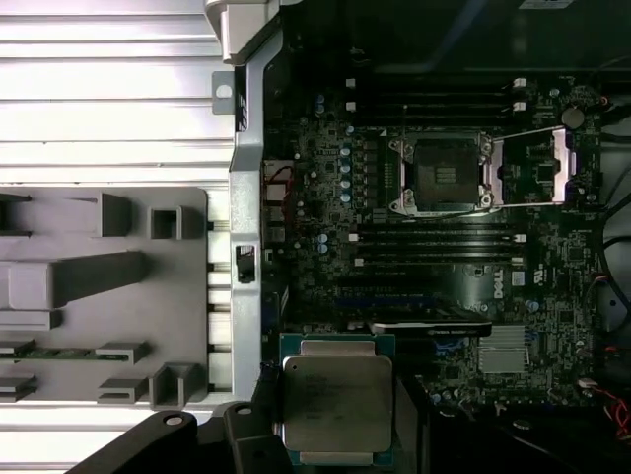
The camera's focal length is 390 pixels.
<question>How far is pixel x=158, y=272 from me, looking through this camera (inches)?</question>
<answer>Looking through the camera, pixel x=158, y=272 is about 14.7 in away.</answer>
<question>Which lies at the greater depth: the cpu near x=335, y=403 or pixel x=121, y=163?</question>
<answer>Of the cpu near x=335, y=403 and pixel x=121, y=163, the one with the larger depth is pixel x=121, y=163.</answer>
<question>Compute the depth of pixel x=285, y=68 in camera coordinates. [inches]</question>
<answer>Looking through the camera, pixel x=285, y=68 is about 10.4 in away.</answer>
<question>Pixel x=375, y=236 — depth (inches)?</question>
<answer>The camera is separated from pixel x=375, y=236 by 14.0 in.</answer>
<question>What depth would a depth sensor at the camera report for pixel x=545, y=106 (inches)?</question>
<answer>Measured from the camera, pixel x=545, y=106 is 13.9 in away.</answer>
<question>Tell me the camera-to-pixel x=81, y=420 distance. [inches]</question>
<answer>Relative to the camera, pixel x=81, y=420 sits at a depth of 15.1 in.</answer>
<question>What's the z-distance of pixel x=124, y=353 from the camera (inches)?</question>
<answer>Relative to the camera, pixel x=124, y=353 sits at a depth of 13.9 in.</answer>
